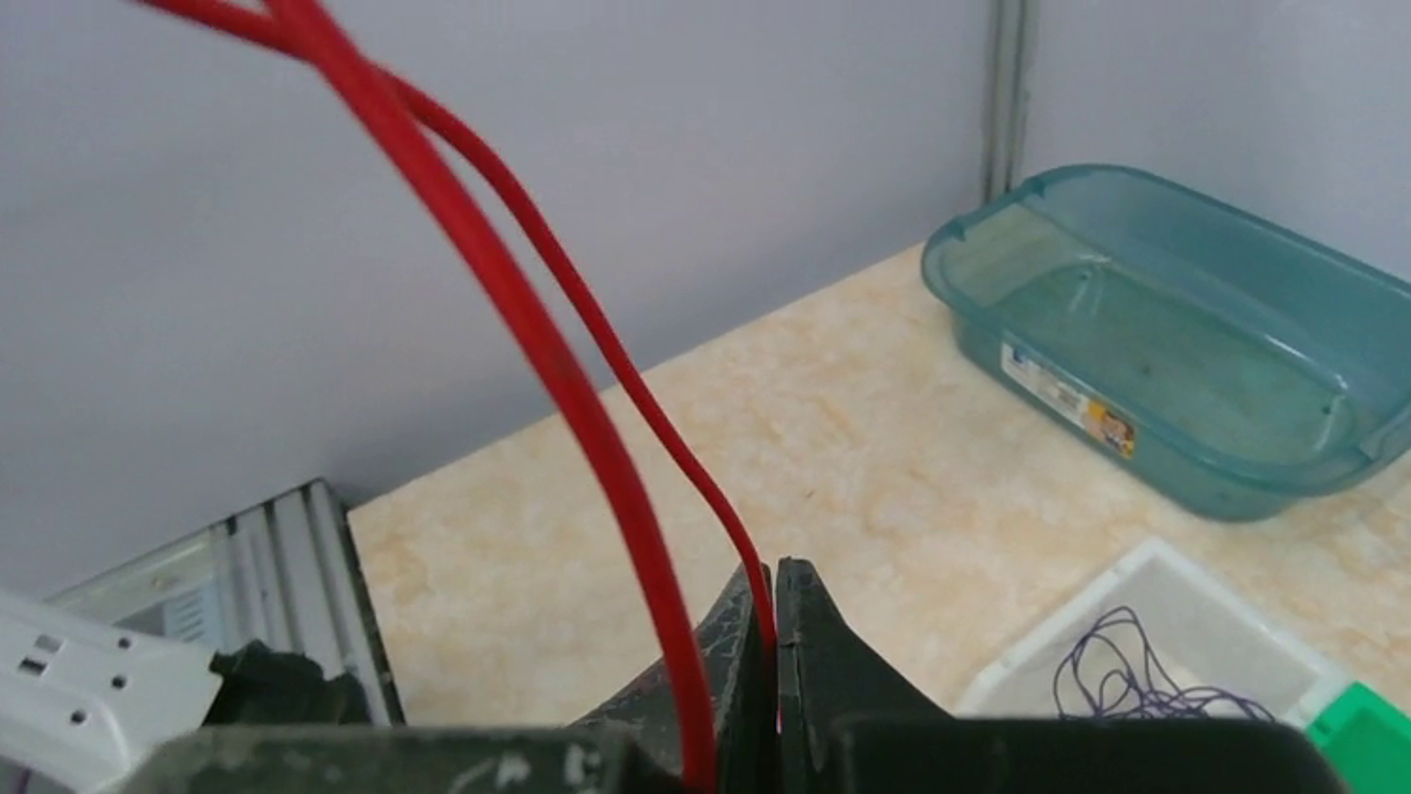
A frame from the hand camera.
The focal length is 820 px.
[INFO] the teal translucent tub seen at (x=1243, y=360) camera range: 665 mm.
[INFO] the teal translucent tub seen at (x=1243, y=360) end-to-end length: 374 mm.
